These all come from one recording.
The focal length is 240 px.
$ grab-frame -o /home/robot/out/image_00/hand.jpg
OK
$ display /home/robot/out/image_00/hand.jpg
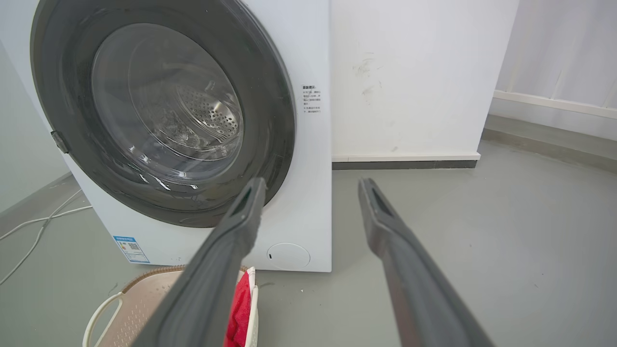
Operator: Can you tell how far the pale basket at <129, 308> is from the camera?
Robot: 50.7 centimetres.
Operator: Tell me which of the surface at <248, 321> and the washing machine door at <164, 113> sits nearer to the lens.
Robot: The surface at <248, 321>.
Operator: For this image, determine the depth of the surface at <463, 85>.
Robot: 91.9 centimetres.
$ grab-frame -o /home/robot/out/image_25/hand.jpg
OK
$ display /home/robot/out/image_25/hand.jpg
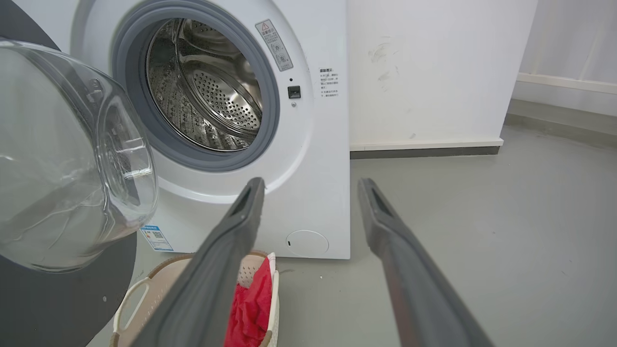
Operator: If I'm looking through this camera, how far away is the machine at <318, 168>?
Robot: 49.7 centimetres.
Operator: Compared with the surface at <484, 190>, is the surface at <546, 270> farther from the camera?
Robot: No.
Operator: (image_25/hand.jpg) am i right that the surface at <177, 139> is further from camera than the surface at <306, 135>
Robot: Yes.
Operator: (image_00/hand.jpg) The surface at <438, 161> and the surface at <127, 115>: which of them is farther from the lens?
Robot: The surface at <438, 161>.
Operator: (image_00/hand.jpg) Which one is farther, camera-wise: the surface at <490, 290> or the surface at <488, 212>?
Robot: The surface at <488, 212>.
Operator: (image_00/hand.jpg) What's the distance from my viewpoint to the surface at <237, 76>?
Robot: 37.7 centimetres.
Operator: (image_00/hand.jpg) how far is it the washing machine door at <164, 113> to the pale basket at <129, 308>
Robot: 43.2 centimetres.
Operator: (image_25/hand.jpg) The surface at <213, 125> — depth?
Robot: 85.0 centimetres.
